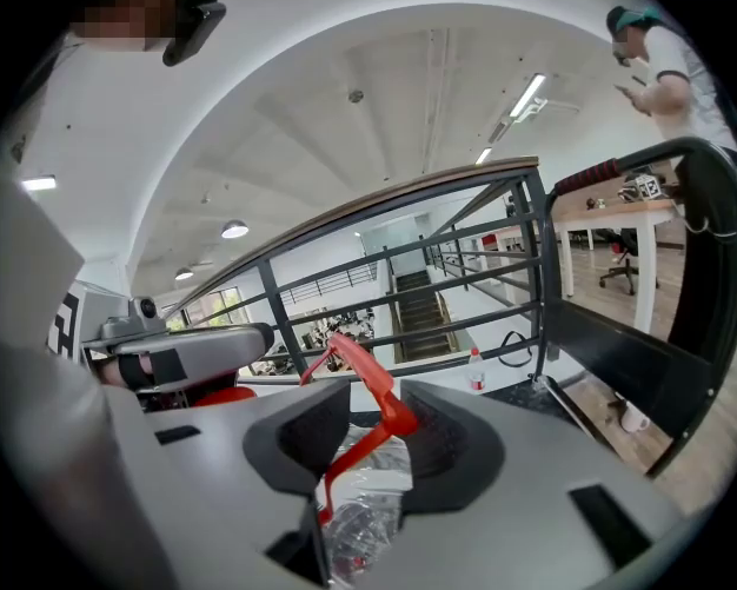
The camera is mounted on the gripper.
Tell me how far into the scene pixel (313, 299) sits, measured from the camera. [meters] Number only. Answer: 7.265
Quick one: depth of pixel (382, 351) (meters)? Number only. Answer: 3.455
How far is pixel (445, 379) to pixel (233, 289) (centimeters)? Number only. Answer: 798.4
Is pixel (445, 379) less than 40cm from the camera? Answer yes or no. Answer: No.
